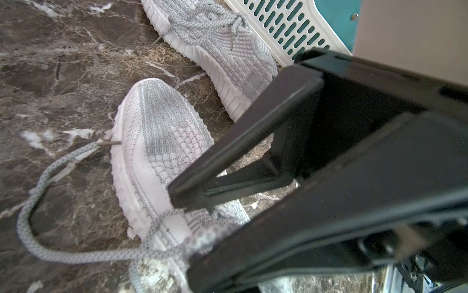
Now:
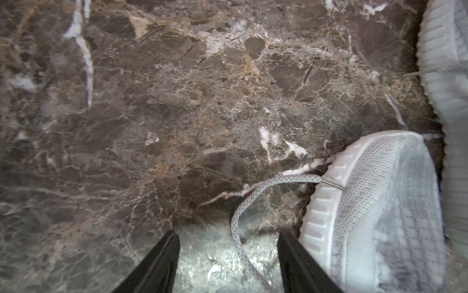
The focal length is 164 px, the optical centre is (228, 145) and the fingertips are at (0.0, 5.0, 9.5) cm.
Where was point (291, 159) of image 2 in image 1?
[79, 143]
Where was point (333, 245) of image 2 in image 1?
[132, 186]
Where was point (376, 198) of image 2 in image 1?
[136, 133]
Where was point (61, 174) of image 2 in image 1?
out of view
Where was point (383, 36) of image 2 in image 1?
[121, 25]
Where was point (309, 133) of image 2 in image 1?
[88, 115]
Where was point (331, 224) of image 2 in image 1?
[124, 172]
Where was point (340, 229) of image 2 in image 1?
[129, 171]
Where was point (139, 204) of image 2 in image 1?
out of view
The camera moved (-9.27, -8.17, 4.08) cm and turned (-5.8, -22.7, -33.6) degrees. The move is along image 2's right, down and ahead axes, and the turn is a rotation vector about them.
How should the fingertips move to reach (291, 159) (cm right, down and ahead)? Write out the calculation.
Match in image 1: (79, 143)
Lens distortion: small
Corrected for the turn = (79, 143) rotated by (5.8, 22.7, 33.6) degrees = (189, 78)
Parallax in x = 189 - 291 = -102 px
Pixels from centre = 189 - 228 = -39 px
Depth = (focal length · move right - pixels from centre · move ahead) / parallax = (164 · (-9.27) - (-39) · 4.08) / (-102) = (-1520.28 - (-159.12)) / (-102) = -1361.16 / (-102) = 13.3 cm
Right of the camera = (x - centre x) · depth / focal length = (291 - 228) · 13.3 / 164 = 5.1 cm
Down from the camera = (y - centre y) · depth / focal length = (159 - 145) · 13.3 / 164 = 1.1 cm
Offset = (right, down, depth) - fingertips = (5.1, 1.1, 13.3) - (0.0, 5.0, 9.5) = (5.1, -3.9, 3.8) cm
Would closing now pinch that exact spot? no
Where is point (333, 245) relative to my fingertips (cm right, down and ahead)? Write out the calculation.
Match in image 1: (132, 186)
Lens distortion: small
Corrected for the turn = (132, 186) rotated by (5.8, 22.7, 33.6) degrees = (202, 131)
Parallax in x = 202 - 333 = -131 px
Pixels from centre = 202 - 228 = -26 px
Depth = (focal length · move right - pixels from centre · move ahead) / parallax = (164 · (-9.27) - (-26) · 4.08) / (-131) = (-1520.28 - (-106.08)) / (-131) = -1414.2 / (-131) = 10.8 cm
Right of the camera ≈ 7.0 cm
Down from the camera ≈ 6.2 cm
Offset = (right, down, depth) - fingertips = (7.0, 6.2, 10.8) - (0.0, 5.0, 9.5) = (7.0, 1.2, 1.3) cm
Would closing now pinch that exact spot? no
